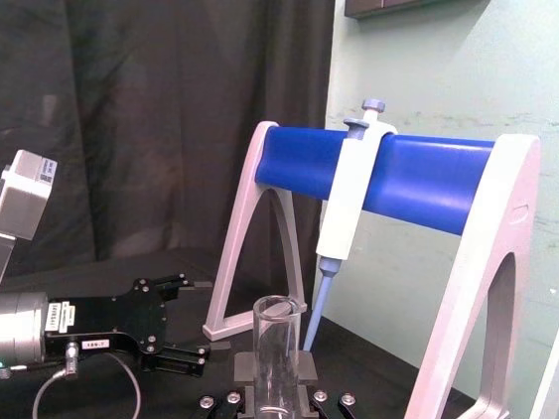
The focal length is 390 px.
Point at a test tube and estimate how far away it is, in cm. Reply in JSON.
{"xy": [276, 323], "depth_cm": 13.5}
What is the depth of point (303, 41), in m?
0.78
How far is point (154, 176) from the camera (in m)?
0.78
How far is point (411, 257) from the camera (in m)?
0.78
